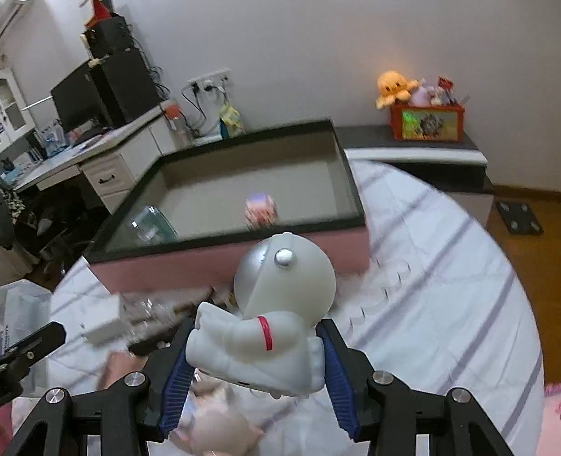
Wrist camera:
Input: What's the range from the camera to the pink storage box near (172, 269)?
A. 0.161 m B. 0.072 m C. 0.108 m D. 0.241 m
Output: D
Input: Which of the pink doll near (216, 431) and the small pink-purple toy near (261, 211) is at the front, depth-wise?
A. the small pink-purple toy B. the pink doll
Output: B
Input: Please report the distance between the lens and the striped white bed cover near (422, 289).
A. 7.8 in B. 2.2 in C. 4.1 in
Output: A
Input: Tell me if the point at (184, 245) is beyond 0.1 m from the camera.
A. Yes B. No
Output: A
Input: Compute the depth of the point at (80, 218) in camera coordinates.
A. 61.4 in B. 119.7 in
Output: A
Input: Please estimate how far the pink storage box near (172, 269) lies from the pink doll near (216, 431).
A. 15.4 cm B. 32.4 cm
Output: A
